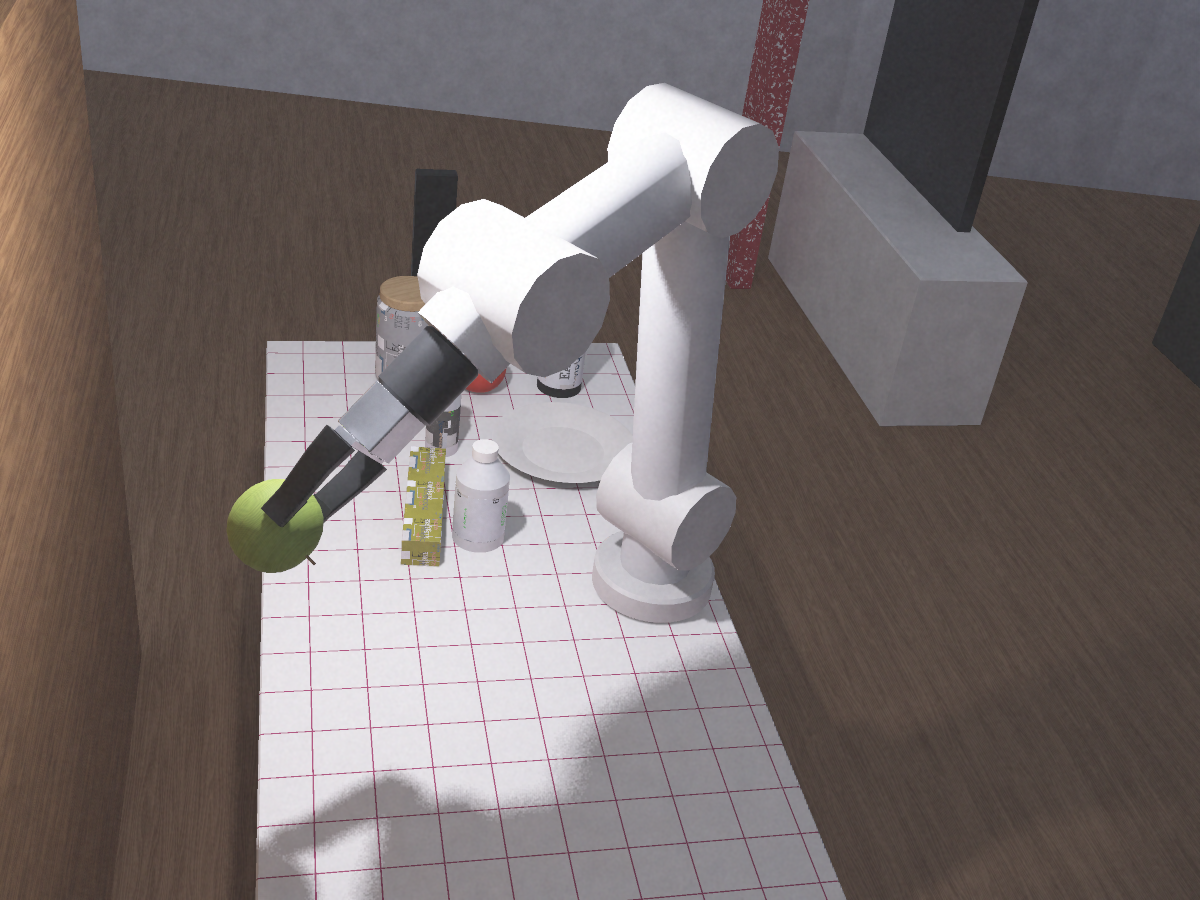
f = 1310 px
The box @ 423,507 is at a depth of 1.57 metres.
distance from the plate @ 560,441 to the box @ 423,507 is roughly 0.28 metres
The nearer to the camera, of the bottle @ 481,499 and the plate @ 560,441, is the bottle.
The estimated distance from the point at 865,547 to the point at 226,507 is 1.29 metres.
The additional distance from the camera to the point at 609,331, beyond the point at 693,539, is 1.91 metres.
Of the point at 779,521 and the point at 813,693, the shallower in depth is the point at 813,693.
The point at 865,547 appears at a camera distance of 2.72 metres.
